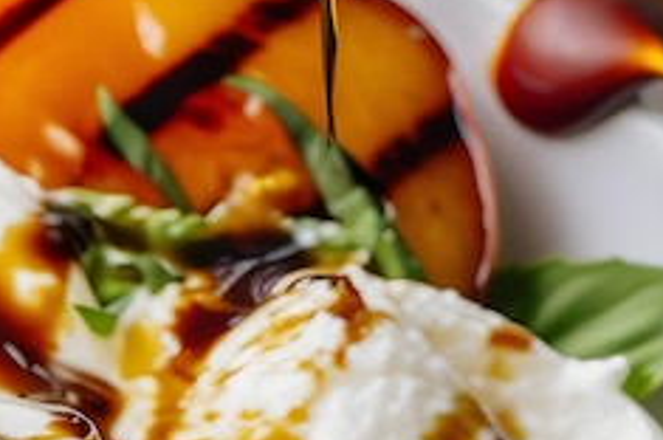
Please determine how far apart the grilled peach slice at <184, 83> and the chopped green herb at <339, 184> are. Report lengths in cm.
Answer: 2.7 centimetres.
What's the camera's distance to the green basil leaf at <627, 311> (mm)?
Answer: 505 millimetres.
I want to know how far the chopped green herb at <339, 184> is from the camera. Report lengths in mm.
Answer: 508 millimetres.
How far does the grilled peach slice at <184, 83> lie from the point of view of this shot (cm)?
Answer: 51.7 centimetres.
